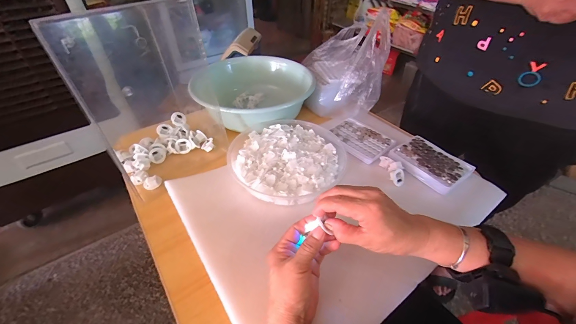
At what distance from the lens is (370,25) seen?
251.2 cm

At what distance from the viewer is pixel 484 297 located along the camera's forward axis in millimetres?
269

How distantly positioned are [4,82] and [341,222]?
1.213m

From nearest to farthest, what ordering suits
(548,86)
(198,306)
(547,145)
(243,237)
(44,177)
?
(198,306) < (243,237) < (548,86) < (547,145) < (44,177)

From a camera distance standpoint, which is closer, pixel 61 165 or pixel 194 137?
pixel 194 137

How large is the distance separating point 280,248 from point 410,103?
0.553 m

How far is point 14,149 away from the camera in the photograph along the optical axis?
0.978 meters

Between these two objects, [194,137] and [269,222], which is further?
[194,137]

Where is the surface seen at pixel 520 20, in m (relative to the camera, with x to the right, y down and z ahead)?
(0.383, -0.232, 0.427)

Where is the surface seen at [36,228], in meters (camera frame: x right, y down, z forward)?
(-1.205, 0.317, 1.242)

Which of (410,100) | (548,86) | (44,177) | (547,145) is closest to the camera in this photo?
(548,86)

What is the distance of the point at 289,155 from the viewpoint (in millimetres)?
503

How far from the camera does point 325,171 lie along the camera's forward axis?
0.495m

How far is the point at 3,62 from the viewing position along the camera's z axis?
0.839 meters

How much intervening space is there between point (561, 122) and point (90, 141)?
1476mm

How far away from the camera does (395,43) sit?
7.469 feet

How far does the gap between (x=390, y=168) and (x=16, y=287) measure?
4.847 feet

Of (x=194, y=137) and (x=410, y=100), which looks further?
(x=410, y=100)

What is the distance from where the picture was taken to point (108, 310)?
0.989 m

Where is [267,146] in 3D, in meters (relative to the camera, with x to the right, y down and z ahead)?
(-0.043, -0.032, 0.528)

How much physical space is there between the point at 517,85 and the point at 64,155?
4.829 ft

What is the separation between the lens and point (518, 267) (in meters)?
0.297

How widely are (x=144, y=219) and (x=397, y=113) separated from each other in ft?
6.437
